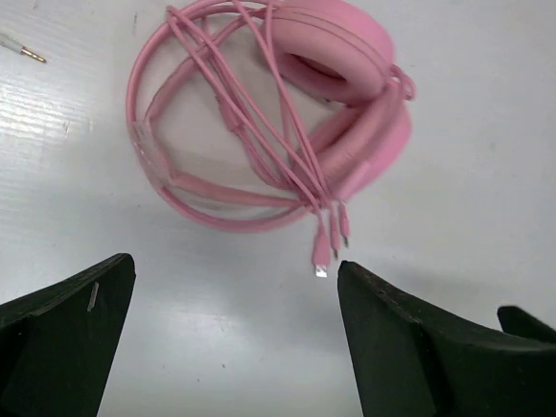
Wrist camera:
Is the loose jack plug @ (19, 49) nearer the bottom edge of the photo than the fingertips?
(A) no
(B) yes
A
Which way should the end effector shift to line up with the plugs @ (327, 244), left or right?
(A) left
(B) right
B
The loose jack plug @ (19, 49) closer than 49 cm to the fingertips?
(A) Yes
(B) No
A
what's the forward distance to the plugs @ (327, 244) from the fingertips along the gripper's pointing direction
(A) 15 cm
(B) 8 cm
A
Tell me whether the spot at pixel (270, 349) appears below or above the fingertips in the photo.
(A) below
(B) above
A
